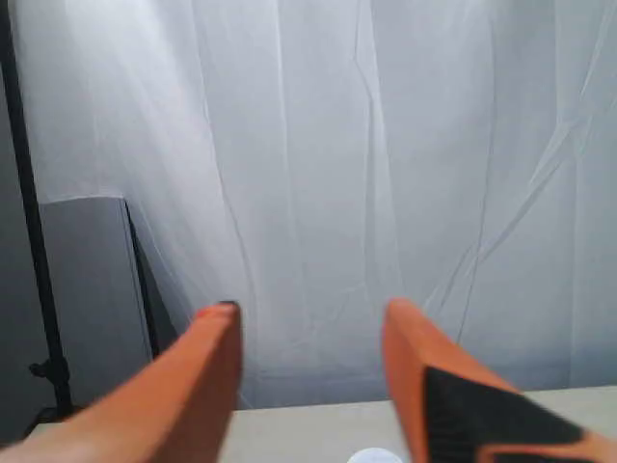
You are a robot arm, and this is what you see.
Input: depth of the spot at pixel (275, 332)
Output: Close to 75.5 centimetres.
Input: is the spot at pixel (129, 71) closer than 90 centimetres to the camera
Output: Yes.
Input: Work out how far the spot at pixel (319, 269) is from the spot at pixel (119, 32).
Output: About 44.4 centimetres.
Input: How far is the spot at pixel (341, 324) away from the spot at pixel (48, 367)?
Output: They're about 46.8 centimetres apart.
